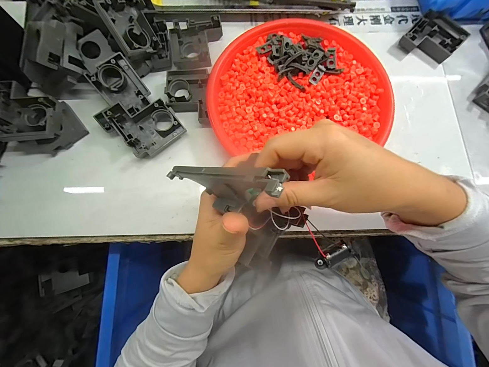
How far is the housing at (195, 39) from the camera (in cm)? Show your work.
Opposite edges: (188, 19), (188, 69)
Physical size ≈ 7.9 cm
Size in the image = 69 - 19 = 50 px
Focal length ≈ 210 px
Depth = focal length × physical size / size in the image = 210 × 7.9 / 50 = 33.2 cm
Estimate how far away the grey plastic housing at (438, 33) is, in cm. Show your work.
Opposite edges: (445, 15), (407, 53)
Physical size ≈ 8.6 cm
Size in the image = √((445 - 407)² + (53 - 15)²) = 54 px
Depth = focal length × physical size / size in the image = 210 × 8.6 / 54 = 33.4 cm
